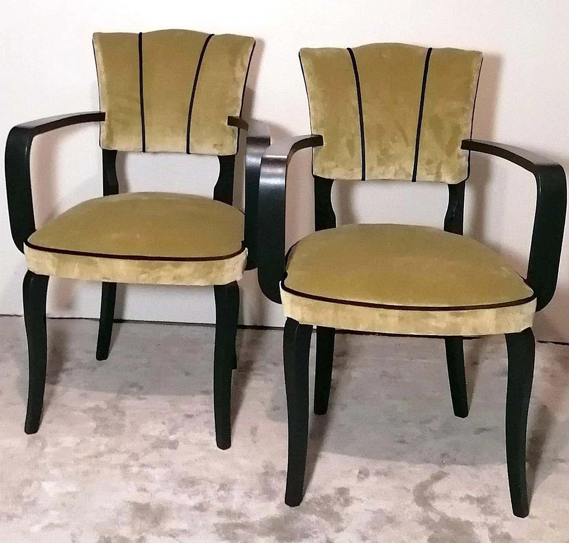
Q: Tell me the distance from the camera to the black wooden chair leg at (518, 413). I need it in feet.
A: From the lens, the black wooden chair leg at (518, 413) is about 6.1 ft away.
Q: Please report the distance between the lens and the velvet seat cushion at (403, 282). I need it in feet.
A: As far as I can tell, the velvet seat cushion at (403, 282) is 5.8 ft from the camera.
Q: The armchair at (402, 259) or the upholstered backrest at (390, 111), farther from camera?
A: Looking at the armchair at (402, 259) and the upholstered backrest at (390, 111), the one further back is the upholstered backrest.
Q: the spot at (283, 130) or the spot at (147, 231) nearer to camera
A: Of the spot at (283, 130) and the spot at (147, 231), the lower depth value goes to the spot at (147, 231).
